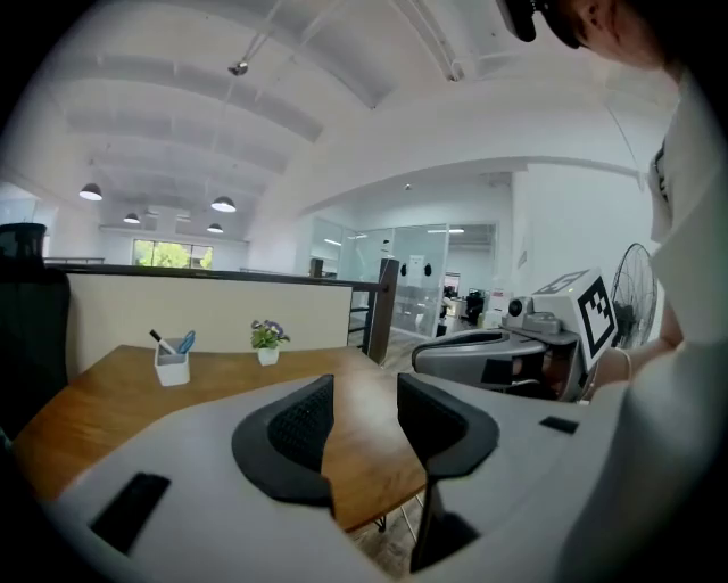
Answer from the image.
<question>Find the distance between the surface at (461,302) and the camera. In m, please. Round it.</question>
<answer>4.0 meters</answer>
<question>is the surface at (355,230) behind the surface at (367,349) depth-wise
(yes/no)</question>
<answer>yes</answer>
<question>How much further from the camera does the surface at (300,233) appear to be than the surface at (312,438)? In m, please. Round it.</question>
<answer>3.4 meters</answer>
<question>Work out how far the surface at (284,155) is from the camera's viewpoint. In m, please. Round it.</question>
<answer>3.0 meters</answer>
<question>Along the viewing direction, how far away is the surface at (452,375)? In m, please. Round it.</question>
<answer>0.1 meters</answer>
